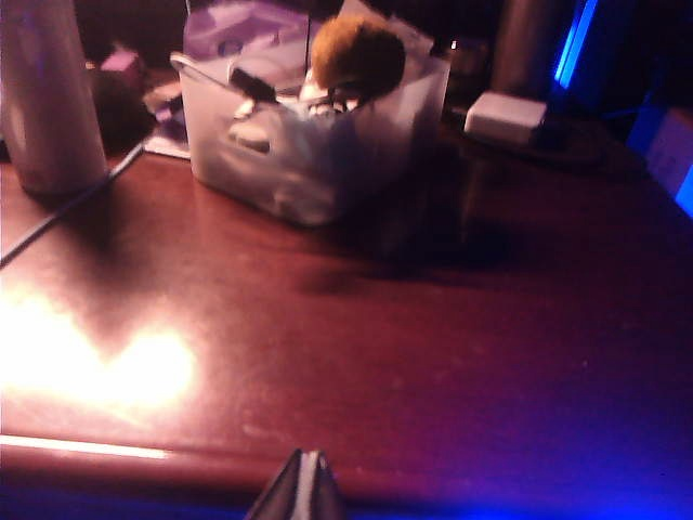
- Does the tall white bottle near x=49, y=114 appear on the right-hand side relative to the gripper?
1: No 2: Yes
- 1
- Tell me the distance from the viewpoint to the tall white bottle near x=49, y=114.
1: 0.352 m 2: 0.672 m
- 1
